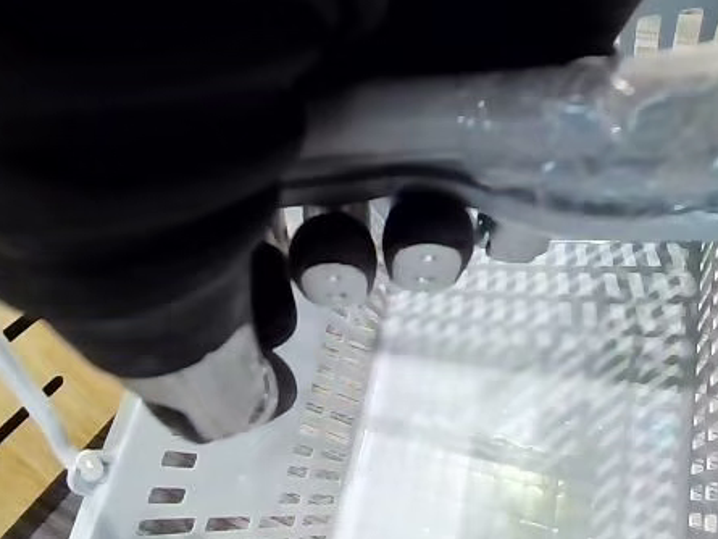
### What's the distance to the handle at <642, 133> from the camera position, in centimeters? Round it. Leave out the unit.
7

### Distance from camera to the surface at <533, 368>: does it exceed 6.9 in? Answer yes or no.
yes

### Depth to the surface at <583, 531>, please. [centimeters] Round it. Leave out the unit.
29

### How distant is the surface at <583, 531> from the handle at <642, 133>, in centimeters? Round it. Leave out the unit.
29

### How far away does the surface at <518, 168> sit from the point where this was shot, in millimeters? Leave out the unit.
77

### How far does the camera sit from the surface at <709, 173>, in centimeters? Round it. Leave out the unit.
7

